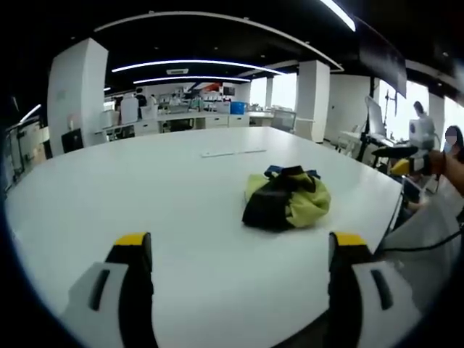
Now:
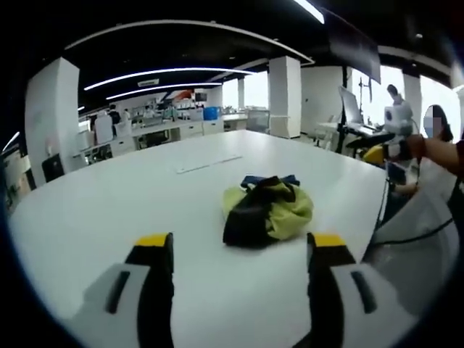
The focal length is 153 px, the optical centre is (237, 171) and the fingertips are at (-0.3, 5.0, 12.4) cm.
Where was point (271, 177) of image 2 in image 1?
[295, 167]
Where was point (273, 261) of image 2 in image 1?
[289, 246]
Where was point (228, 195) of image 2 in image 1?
[252, 179]
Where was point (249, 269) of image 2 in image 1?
[264, 250]
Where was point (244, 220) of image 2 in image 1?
[267, 202]
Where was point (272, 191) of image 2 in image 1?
[295, 181]
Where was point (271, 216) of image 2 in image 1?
[291, 203]
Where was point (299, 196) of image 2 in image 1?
[319, 188]
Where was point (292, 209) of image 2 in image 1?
[311, 199]
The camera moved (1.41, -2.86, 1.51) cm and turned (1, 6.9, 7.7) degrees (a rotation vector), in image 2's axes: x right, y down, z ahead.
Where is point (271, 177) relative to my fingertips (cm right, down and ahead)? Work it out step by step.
Match in image 1: (295, 167)
Lens distortion: too large to triangulate
Depth ≈ 28.8 cm
Right of the camera ≈ 6.4 cm
Down from the camera ≈ 1.3 cm
Offset = (right, down, depth) − fingertips = (6.4, 1.3, 28.8) − (-0.3, 5.0, 12.4) = (6.7, -3.7, 16.4) cm
Is that point where the fingertips would close? no
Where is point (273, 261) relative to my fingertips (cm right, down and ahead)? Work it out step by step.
Match in image 1: (289, 246)
Lens distortion: too large to triangulate
Depth ≈ 21.1 cm
Right of the camera ≈ 5.7 cm
Down from the camera ≈ 14.5 cm
Offset = (right, down, depth) − fingertips = (5.7, 14.5, 21.1) − (-0.3, 5.0, 12.4) = (6.0, 9.5, 8.7) cm
Is that point where the fingertips would close? no
